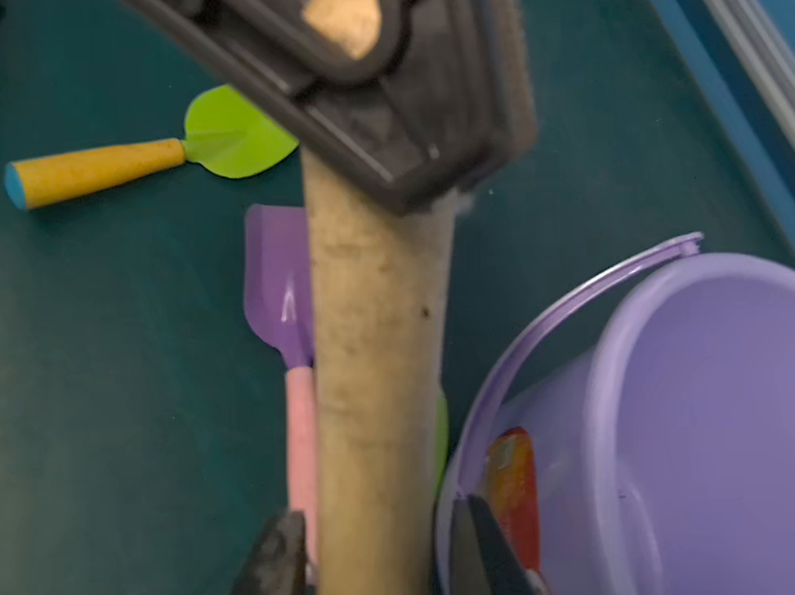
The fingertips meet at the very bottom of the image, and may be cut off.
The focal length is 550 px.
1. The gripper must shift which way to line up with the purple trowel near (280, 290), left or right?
left
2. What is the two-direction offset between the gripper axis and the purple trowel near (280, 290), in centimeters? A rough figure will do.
5 centimeters to the left and 10 centimeters down
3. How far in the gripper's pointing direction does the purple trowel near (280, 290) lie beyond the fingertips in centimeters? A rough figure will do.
24 centimeters
